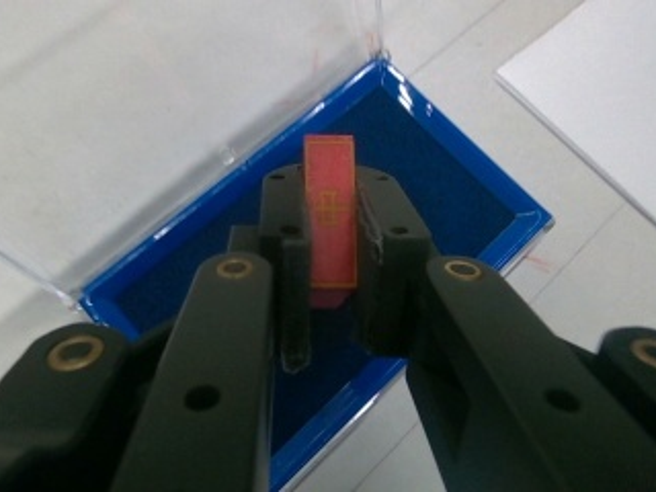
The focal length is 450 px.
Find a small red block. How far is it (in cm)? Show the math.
Location: (331, 218)
Edge pixels: (328, 135), (333, 305)
Size in pixels = sqrt((333 - 328)^2 + (305 - 135)^2) = 170 px
Real size ≈ 4.1 cm
Distance = focal length * real size / size in pixels = 450 * 4.1 / 170 = 10.9 cm
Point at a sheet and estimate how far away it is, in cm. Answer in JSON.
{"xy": [638, 124], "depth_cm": 17.3}
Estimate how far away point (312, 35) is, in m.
0.179
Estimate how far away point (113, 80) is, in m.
0.171
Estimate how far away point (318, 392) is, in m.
0.131
